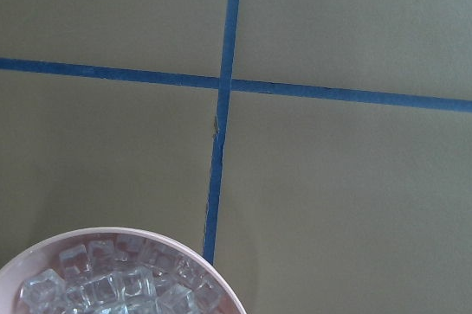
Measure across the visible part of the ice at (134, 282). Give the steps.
Real size ≈ 2.4 cm
Opposite edges: (121, 286), (152, 279)
Size in pixels = √((152 - 121)² + (286 - 279)²) = 32 px
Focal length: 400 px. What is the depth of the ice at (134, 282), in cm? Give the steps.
Distance = focal length × real size / size in pixels = 400 × 2.4 / 32 = 30.0 cm
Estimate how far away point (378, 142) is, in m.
0.352
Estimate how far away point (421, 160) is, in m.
0.351
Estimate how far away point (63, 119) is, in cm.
35.8
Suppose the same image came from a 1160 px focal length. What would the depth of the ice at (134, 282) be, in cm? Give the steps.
Distance = focal length × real size / size in pixels = 1160 × 2.4 / 32 = 87.0 cm
